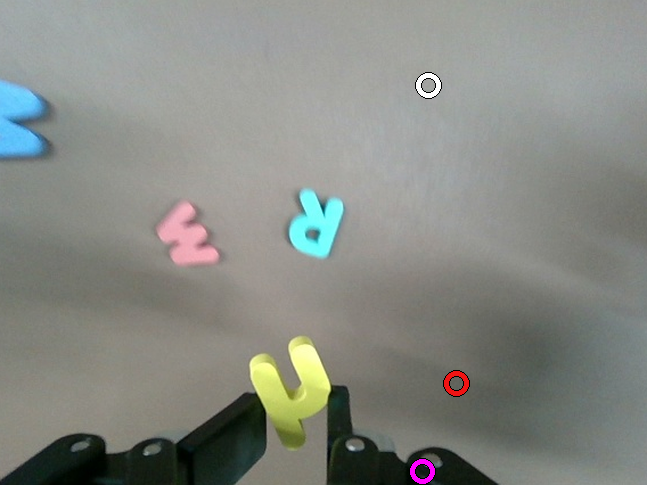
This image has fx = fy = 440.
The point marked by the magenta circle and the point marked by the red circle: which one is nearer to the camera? The point marked by the magenta circle.
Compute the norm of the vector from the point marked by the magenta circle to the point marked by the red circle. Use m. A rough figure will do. 0.21m.
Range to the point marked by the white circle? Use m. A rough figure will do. 0.25m.
